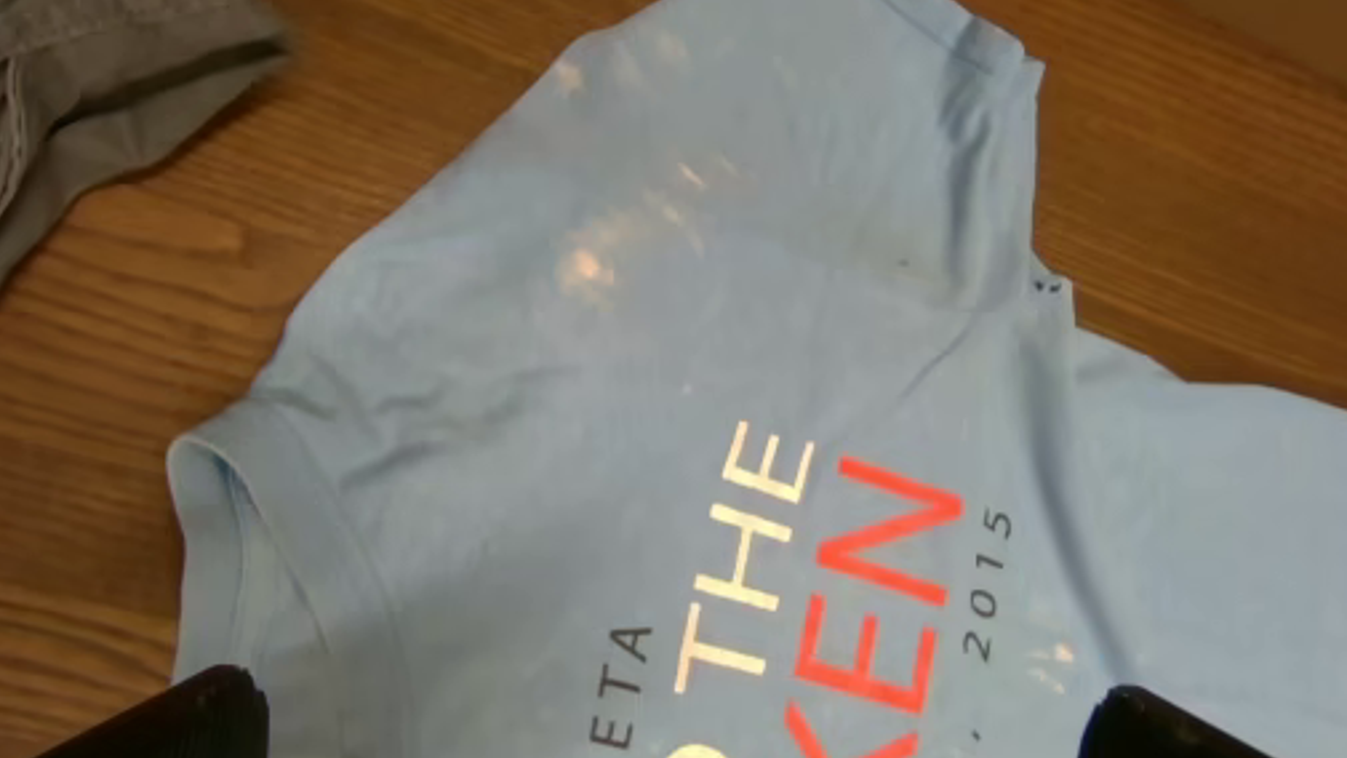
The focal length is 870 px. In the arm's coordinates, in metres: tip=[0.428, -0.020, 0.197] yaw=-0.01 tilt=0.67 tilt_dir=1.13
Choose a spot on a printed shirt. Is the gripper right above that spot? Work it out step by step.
Printed shirt: at (705, 329)
Spot straight below the gripper: (484, 593)
Gap right in the image ≈ 0.076 m
Gap up in the image ≈ 0.096 m
Image right, in the arm's axes = (cos(yaw), sin(yaw)) = (cos(-0.01), sin(-0.01)) = (1.000, -0.010)
Image up, in the arm's axes = (-sin(yaw), cos(yaw)) = (0.010, 1.000)
Move = gap right × image right + gap up × image up = 0.076 × (1.000, -0.010) + 0.096 × (0.010, 1.000) = (0.077, 0.095) m
Target = tip + move = (0.428, -0.020) + (0.077, 0.095) = (0.505, 0.075) m
Distance to move = √(0.077² + 0.095²) = 0.122 m
Lined up (within 0.02 m)? 0.122 ≥ 0.02, so no
